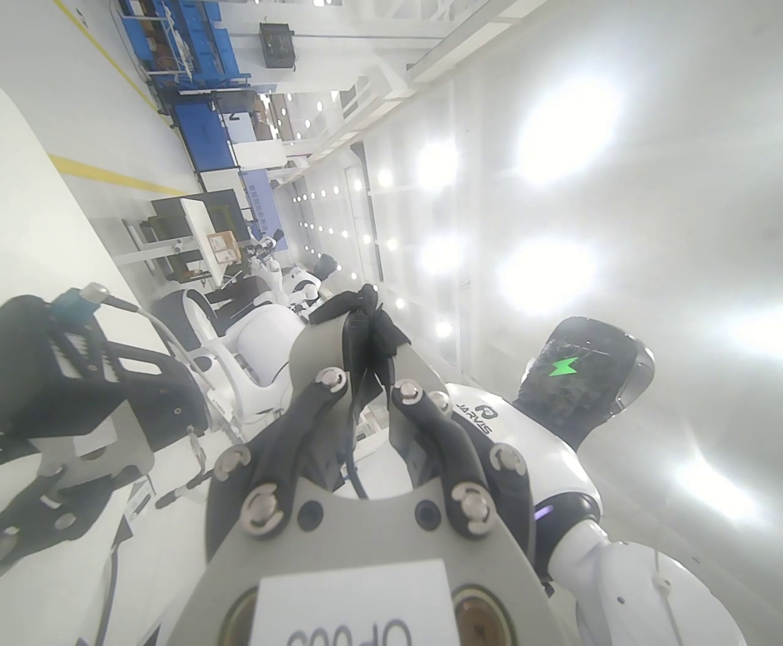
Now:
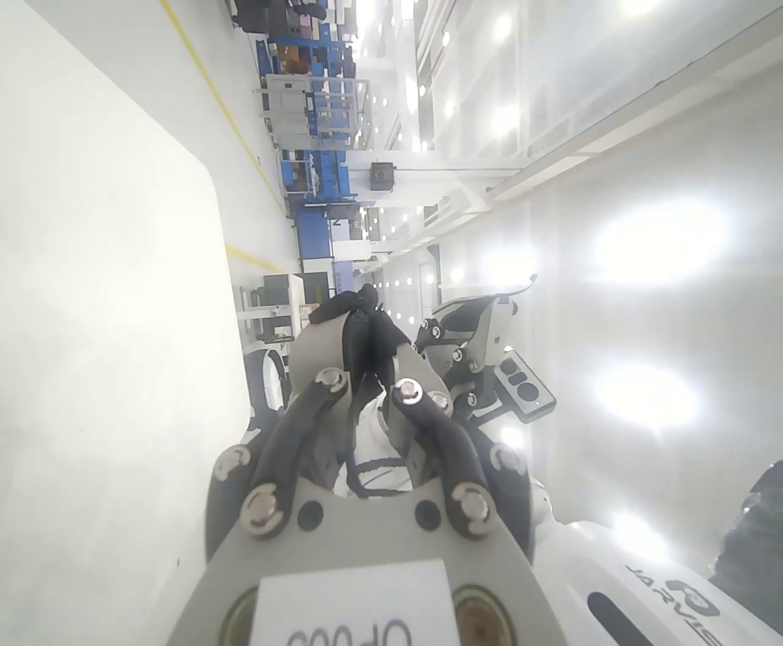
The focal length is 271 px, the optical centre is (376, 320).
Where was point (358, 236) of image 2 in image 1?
[266, 134]
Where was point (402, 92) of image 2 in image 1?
out of view
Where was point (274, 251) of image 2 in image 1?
[155, 164]
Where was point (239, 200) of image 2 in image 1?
[75, 90]
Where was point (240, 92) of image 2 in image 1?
out of view
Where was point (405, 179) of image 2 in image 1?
[309, 50]
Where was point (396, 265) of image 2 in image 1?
[319, 170]
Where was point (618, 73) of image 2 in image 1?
out of view
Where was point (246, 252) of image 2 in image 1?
[114, 171]
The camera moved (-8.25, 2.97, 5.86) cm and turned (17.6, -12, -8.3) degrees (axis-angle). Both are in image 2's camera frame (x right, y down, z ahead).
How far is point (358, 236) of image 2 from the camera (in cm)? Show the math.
Same point in image 1: (266, 134)
Lens distortion: small
Corrected for the turn = (266, 134) rotated by (-17.6, 12, 8.3) degrees = (355, 236)
Parallax in x = 355 - 358 = -3 px, too small to triangulate
Depth by eye ≈ 713.0 cm
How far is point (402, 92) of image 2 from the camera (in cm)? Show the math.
Same point in image 1: out of view, so can't triangulate
Depth by eye ≈ 574.1 cm
